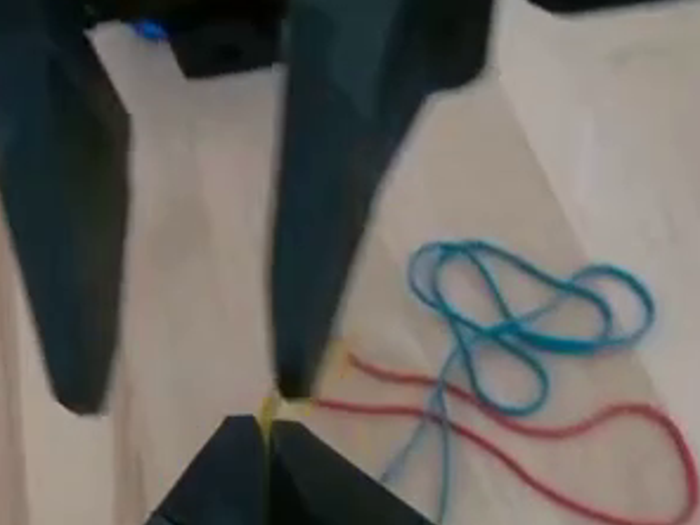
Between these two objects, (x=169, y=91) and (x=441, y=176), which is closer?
(x=441, y=176)

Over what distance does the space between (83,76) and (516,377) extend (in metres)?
0.214

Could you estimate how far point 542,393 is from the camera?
11.44 inches

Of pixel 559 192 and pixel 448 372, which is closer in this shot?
pixel 448 372

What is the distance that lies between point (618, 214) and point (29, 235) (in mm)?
273

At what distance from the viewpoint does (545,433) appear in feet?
0.932

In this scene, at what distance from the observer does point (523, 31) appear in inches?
15.12

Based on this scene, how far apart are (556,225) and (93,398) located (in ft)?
0.847

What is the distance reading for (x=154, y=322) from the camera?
31.5 centimetres

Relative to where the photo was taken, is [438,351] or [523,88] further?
[523,88]

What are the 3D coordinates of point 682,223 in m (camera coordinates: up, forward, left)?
(0.014, 0.325, -0.124)

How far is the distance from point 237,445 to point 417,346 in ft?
0.709

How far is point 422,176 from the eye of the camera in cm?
34.5

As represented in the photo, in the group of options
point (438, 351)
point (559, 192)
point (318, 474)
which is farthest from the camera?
point (559, 192)

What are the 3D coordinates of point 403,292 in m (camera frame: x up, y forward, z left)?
(-0.012, 0.316, -0.020)

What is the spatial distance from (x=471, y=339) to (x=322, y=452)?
216 mm

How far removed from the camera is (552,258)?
320mm

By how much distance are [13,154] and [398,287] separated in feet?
0.739

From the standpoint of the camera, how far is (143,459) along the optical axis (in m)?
0.284

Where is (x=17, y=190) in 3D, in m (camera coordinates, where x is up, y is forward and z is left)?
(0.010, 0.102, 0.047)

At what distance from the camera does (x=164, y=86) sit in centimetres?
38.4

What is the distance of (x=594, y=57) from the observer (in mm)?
372

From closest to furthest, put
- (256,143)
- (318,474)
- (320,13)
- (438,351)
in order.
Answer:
(318,474), (320,13), (438,351), (256,143)
